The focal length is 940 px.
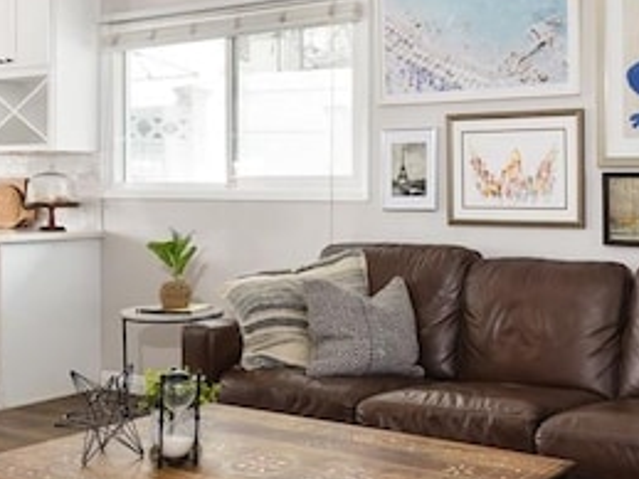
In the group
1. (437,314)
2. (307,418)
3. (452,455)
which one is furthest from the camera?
(437,314)

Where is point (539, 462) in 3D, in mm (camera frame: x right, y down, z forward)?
(583, 590, 2447)

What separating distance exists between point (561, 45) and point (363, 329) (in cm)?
147

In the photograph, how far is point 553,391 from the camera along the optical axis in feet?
11.0

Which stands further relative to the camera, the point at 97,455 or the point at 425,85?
the point at 425,85

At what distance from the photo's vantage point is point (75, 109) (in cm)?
557

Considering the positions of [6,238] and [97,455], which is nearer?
[97,455]

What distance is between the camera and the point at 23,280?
5.29 meters

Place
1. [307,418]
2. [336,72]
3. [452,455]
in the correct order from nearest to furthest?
[452,455] < [307,418] < [336,72]

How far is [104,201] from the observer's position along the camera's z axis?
5749 mm

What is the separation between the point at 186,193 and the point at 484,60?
1.94 meters

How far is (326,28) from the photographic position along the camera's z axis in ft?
15.5

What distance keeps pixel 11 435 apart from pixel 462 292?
229cm

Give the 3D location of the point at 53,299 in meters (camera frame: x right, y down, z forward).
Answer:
(-1.47, 0.34, 5.46)

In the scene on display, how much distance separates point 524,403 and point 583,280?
0.74 meters

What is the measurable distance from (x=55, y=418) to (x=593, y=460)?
308 cm

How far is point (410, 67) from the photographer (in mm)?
4381

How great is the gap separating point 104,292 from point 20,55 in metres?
1.44

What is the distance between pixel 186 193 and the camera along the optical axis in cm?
530

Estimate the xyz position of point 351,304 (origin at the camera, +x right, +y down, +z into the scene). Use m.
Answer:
(0.14, 0.26, 3.80)

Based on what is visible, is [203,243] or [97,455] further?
[203,243]

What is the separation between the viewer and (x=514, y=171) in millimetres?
4083

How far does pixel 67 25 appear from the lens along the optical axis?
5.51 m
